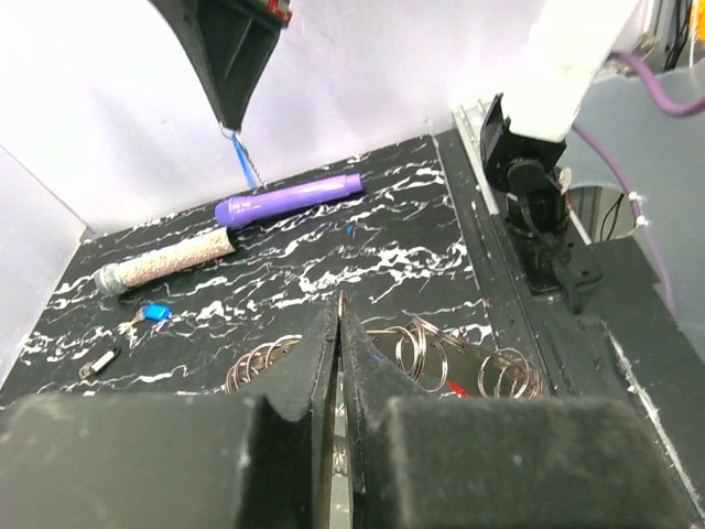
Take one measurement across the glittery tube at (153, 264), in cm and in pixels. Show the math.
Physical size ≈ 21.7 cm
Endpoints: (97, 285), (227, 238)
Size in the image = √((227 − 97)² + (285 − 238)²) = 138 px
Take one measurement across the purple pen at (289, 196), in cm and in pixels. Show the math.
Physical size ≈ 23.0 cm
Endpoints: (216, 218), (359, 176)
Size in the image = √((359 − 216)² + (218 − 176)²) = 149 px
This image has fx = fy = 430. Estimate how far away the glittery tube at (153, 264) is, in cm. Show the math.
Depth = focal length × physical size ÷ size in the image = 430 × 21.7 ÷ 138 = 67.6 cm
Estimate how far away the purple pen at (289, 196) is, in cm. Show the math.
Depth = focal length × physical size ÷ size in the image = 430 × 23.0 ÷ 149 = 66.4 cm
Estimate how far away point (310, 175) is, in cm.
73.1
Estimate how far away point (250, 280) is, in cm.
60.7
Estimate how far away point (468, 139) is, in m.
0.65
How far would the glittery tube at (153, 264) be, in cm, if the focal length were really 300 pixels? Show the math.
Depth = focal length × physical size ÷ size in the image = 300 × 21.7 ÷ 138 = 47.2 cm
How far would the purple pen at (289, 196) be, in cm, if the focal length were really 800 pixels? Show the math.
Depth = focal length × physical size ÷ size in the image = 800 × 23.0 ÷ 149 = 123.5 cm
